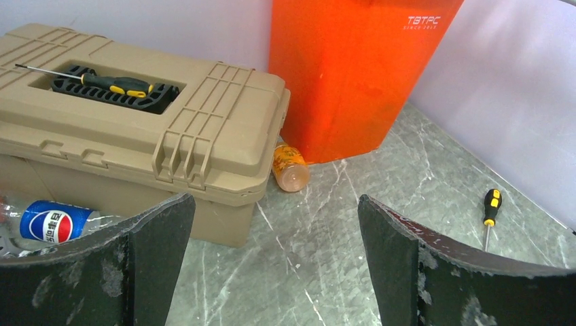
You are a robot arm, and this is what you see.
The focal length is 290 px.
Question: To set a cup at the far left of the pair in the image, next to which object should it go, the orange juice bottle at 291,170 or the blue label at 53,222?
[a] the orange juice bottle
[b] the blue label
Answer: b

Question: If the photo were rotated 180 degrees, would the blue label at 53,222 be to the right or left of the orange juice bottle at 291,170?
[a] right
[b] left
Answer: a

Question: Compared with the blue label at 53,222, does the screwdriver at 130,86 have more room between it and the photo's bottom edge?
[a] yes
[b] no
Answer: a

